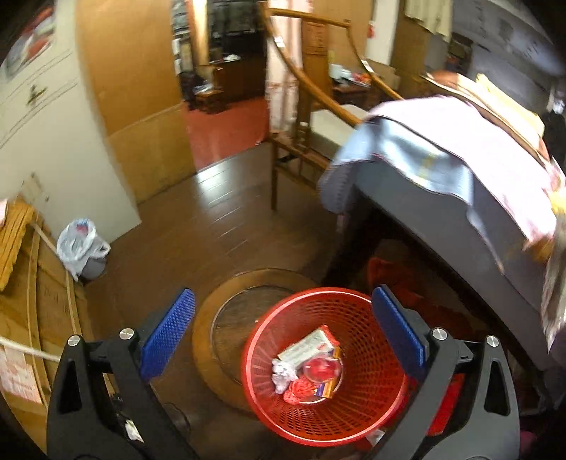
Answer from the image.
How far is the wooden chair at pixel (307, 118) from me, looking through this camera? Roughly is fine.
Answer: The distance between the lens and the wooden chair at pixel (307, 118) is 67 cm.
Figure out whether the round wooden disc at pixel (219, 318) or the point at (383, 115) is nearer the camera.
Answer: Checking the point at (383, 115) against the round wooden disc at pixel (219, 318), the one with less depth is the point at (383, 115).
Say how far the wooden chair at pixel (307, 118) is from the point at (334, 356). Roughly is fine.
Answer: Going straight from the wooden chair at pixel (307, 118) to the point at (334, 356) covers 68 cm.
What's the range from the camera to the white carton at pixel (306, 347)? Roughly is fine.
Answer: From the lens, the white carton at pixel (306, 347) is about 33 cm away.
Of the point at (334, 356) and the point at (453, 189), is the latter farther from the camera?
Answer: No
Distance of the point at (194, 256) from the lens? Roughly is fine.
Answer: The point at (194, 256) is at a depth of 95 cm.
In this picture, how far from the camera is the point at (116, 246)? Roughly is fine.
Answer: In this image, the depth of the point at (116, 246) is roughly 94 cm.
Of the point at (184, 227) and the point at (282, 343), which lies nearer to the camera?
Answer: Between the point at (184, 227) and the point at (282, 343), the lens is nearest to the point at (282, 343).
